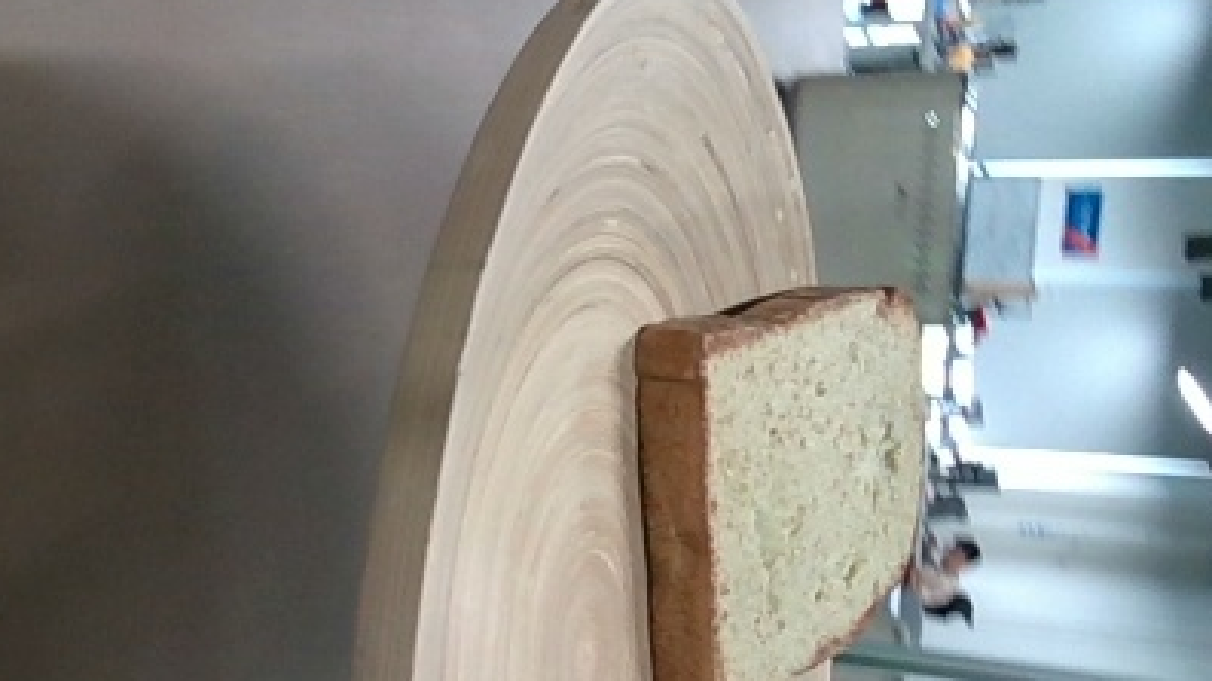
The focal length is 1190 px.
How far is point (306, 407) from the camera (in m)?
0.357
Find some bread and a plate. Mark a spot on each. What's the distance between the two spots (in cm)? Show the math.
Bread: at (786, 493), depth ≈ 32.6 cm
Plate: at (544, 462), depth ≈ 25.7 cm
Offset in the image plane ≈ 7.2 cm
Depth offset = 32.6 − 25.7 = 6.9 cm
Distance = √(offset in the image plane² + depth offset²) = √(7.2² + 6.9²) = 10.0 cm
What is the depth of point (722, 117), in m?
0.297
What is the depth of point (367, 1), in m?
0.376
